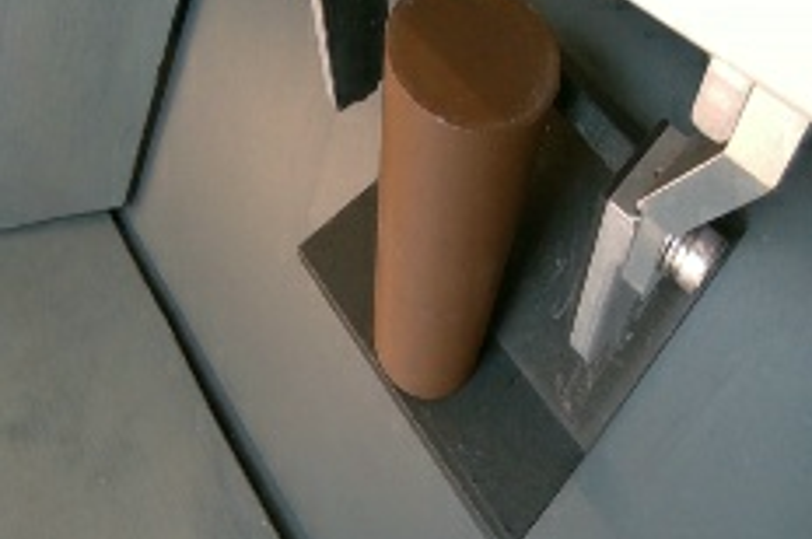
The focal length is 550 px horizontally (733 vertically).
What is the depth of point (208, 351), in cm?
32.0
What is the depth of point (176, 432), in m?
0.30
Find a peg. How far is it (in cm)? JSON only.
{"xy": [456, 187], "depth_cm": 12.3}
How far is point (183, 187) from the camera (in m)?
0.32
